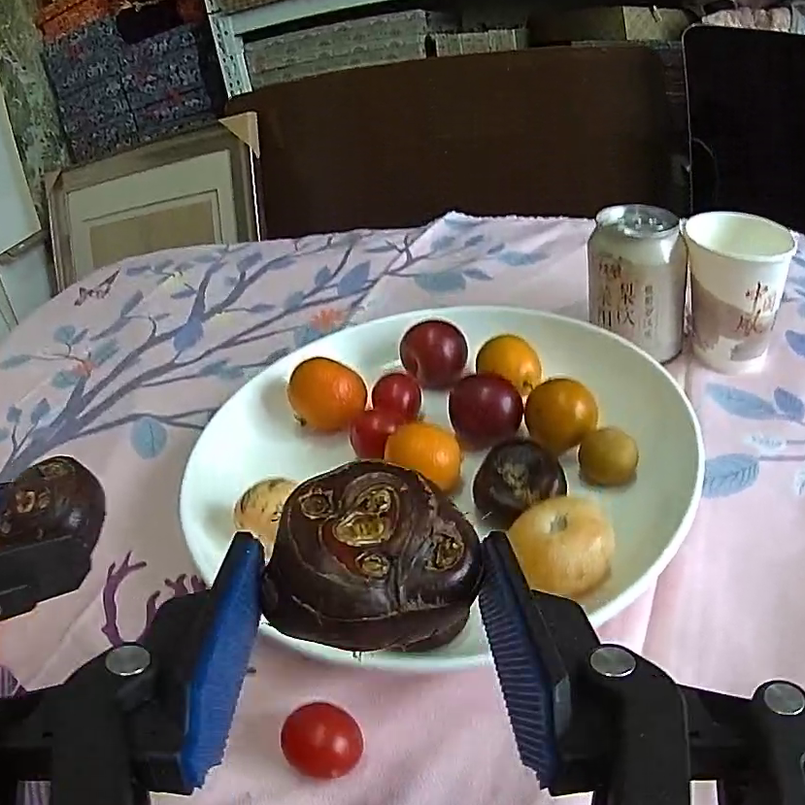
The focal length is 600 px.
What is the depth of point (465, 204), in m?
1.11
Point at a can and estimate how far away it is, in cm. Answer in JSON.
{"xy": [636, 245], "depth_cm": 31.1}
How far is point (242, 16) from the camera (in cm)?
104.8
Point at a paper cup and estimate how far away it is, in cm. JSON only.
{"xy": [727, 280], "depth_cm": 28.9}
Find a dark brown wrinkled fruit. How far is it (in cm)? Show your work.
Pixel: (371, 565)
Endpoints: (277, 534), (478, 584)
Span in the image = √((478 − 277)² + (584 − 534)²) = 207 px
True span ≈ 4.0 cm
Distance from the camera = focal length × true span / span in the image = 600 × 4.0 / 207 = 11.6 cm
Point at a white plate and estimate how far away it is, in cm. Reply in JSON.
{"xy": [252, 438], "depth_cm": 33.6}
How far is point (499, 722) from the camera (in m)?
0.19
